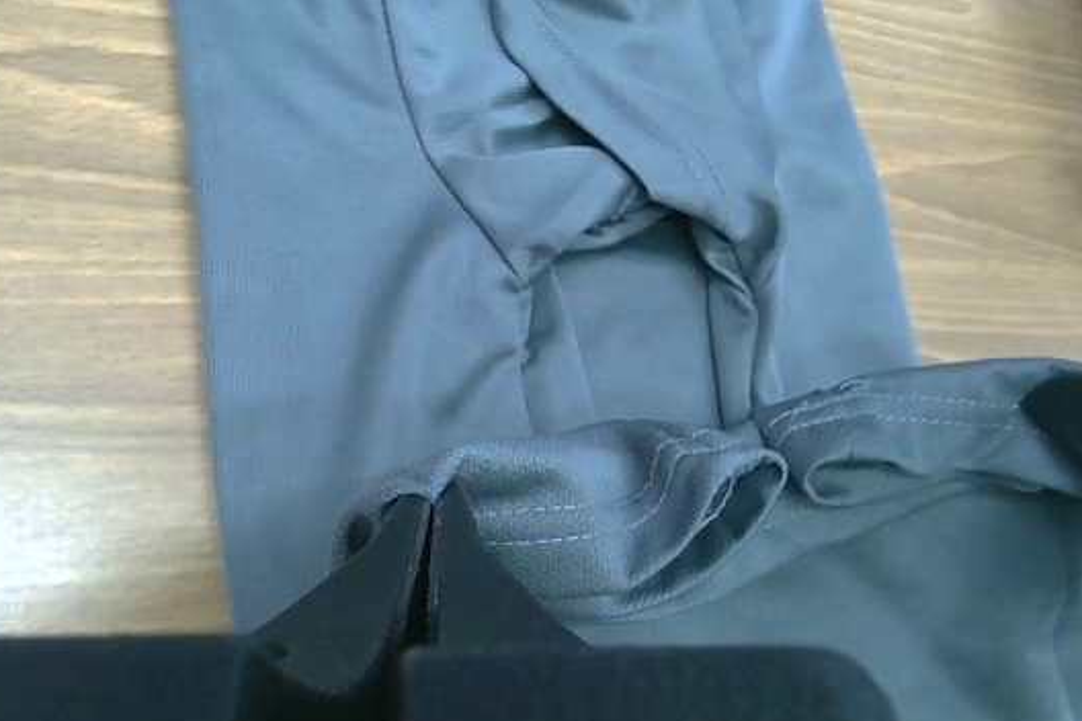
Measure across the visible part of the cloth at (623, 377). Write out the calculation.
True size ≈ 21.4 cm
Edges: (210, 377), (1042, 377)
Apparent size = 1042 − 210 = 832 px
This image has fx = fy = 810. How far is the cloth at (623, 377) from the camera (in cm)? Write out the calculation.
Distance from the camera = focal length × true size ÷ apparent size = 810 × 21.4 ÷ 832 = 20.8 cm
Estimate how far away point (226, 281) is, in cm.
20.2
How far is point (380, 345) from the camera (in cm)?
21.0
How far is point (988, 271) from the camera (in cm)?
32.3
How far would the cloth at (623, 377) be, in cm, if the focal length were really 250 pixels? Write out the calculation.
Distance from the camera = focal length × true size ÷ apparent size = 250 × 21.4 ÷ 832 = 6.4 cm
